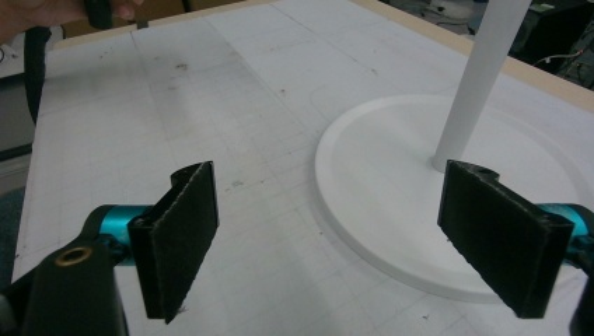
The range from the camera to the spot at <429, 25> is 49.0 centimetres.
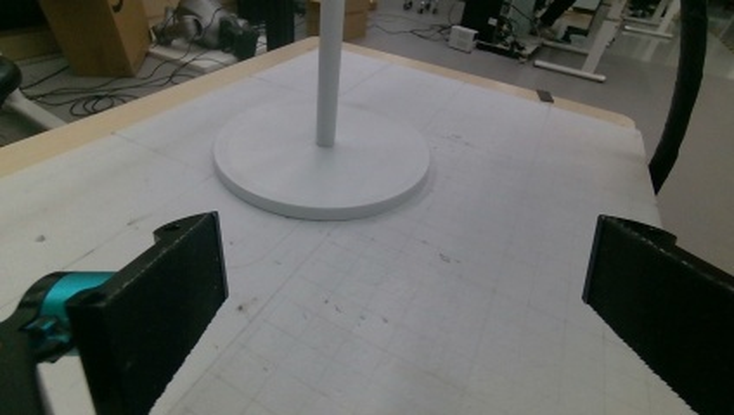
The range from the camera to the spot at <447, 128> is 46.1 centimetres.
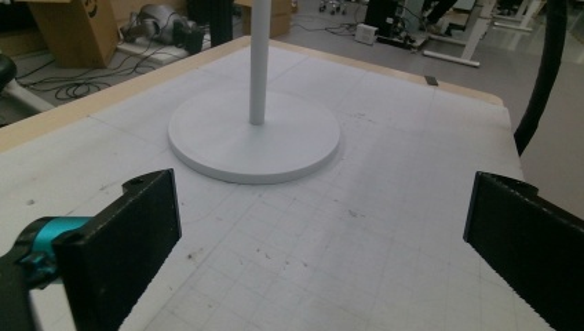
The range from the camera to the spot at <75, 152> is 31.3 centimetres.
